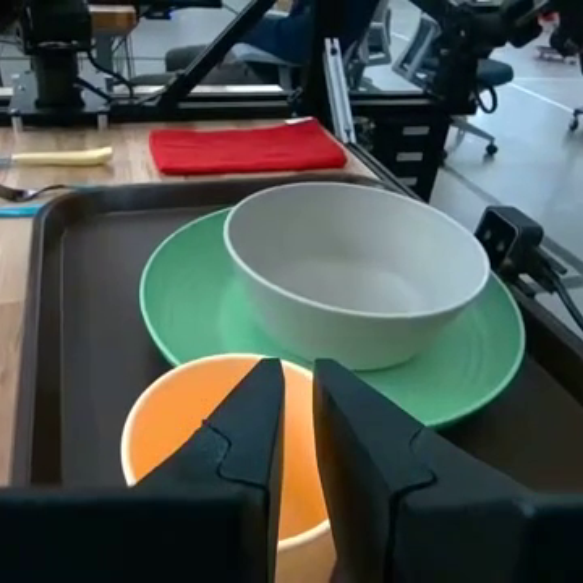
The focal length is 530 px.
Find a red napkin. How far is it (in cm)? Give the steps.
Location: (293, 146)
Edges: (152, 155), (336, 143)
Span in the image = √((336 − 152)² + (155 − 143)²) = 184 px
Actual span ≈ 23.6 cm
Distance = focal length × actual span / span in the image = 530 × 23.6 / 184 = 68.0 cm
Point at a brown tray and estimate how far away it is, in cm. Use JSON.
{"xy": [574, 434], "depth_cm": 31.7}
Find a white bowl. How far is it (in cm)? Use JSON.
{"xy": [361, 266], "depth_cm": 42.5}
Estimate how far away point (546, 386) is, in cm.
35.0
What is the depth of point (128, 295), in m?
0.408
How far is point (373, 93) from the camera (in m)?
0.841
